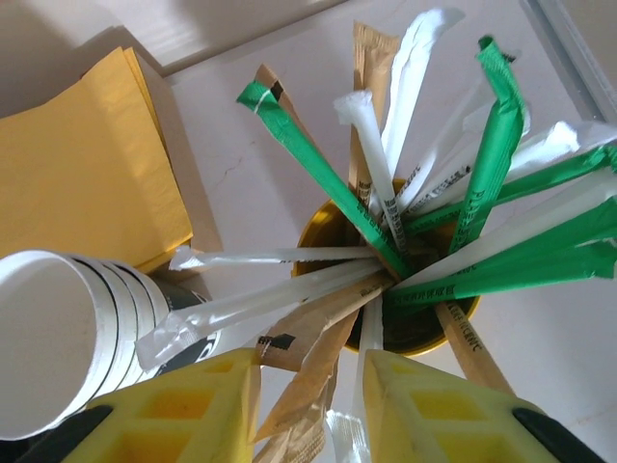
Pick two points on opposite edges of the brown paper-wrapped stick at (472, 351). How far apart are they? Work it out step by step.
Physical size ≈ 1.2 cm
Edge pixels: (458, 360), (483, 345)
Apparent size = √((483 - 458)² + (360 - 345)²) = 29 px
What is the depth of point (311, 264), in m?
0.207
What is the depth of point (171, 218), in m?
0.293
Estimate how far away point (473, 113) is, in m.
0.129
